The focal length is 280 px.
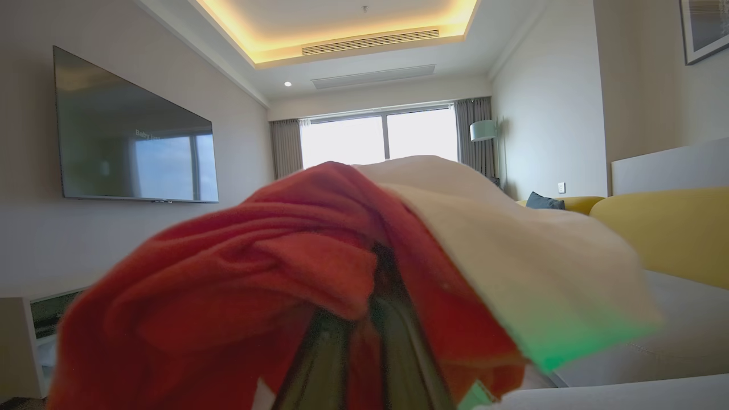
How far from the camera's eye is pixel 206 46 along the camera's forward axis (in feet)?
8.35

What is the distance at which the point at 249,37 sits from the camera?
8.891 feet

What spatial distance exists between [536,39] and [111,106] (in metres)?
3.22

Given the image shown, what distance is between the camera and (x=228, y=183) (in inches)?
106.91

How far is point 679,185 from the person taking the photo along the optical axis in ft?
4.11

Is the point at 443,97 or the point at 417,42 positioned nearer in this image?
the point at 417,42

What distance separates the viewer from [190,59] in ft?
7.78

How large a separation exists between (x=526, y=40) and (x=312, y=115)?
2.52 metres

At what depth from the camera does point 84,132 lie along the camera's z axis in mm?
1371

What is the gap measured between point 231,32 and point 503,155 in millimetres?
3127

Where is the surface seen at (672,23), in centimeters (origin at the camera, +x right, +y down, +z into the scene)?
(173.2, -102.8, 146.9)

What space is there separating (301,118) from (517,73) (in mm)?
2572

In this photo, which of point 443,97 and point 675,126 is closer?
point 675,126

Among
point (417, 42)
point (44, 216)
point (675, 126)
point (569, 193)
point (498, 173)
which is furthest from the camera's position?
point (498, 173)

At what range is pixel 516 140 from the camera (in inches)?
117.43

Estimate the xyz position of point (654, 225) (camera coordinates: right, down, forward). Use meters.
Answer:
(1.193, 0.078, 1.123)

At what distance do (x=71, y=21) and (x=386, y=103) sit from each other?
9.684 feet

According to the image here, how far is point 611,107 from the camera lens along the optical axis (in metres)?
1.76

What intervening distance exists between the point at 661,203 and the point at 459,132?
2687 millimetres

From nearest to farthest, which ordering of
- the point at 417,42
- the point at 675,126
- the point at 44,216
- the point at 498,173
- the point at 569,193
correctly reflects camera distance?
the point at 44,216 < the point at 675,126 < the point at 569,193 < the point at 417,42 < the point at 498,173

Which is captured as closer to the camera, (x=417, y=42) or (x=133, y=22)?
(x=133, y=22)

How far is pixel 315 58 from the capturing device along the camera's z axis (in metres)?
2.99

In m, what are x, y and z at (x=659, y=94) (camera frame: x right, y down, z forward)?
(1.781, -0.671, 1.622)
